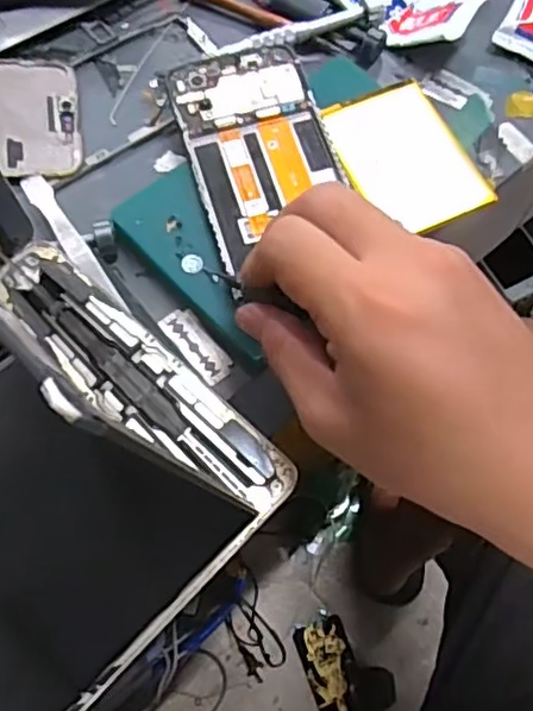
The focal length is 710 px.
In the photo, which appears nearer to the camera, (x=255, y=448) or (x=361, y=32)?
(x=255, y=448)

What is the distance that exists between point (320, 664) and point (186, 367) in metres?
0.751

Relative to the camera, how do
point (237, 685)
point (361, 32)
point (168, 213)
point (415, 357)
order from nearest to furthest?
1. point (415, 357)
2. point (168, 213)
3. point (361, 32)
4. point (237, 685)

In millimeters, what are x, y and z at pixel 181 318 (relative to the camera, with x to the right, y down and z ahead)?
(-41, -18, 349)

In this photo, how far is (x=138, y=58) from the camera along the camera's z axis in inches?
16.41

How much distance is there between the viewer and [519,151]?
1.319ft

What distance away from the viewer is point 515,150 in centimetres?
40.2

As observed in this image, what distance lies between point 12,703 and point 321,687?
755 millimetres

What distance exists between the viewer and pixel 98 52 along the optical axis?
1.356ft

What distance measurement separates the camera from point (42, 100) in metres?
0.394

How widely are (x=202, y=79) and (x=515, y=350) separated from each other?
0.237 m

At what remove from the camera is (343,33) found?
0.427 meters

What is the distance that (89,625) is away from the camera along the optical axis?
27.2cm

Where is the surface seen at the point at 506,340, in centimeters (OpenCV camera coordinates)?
(7.9, -0.5, 23.0)

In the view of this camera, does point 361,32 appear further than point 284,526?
No

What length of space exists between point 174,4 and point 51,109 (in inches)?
4.20

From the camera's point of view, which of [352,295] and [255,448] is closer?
[352,295]

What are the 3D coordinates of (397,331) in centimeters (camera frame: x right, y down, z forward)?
(4.2, -0.8, 22.2)

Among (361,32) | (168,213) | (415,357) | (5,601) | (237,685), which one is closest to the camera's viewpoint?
(415,357)

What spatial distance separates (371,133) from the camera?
37.4 centimetres

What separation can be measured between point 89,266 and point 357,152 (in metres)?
0.149

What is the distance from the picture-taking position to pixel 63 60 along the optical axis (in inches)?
16.02

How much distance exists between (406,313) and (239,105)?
0.201 metres
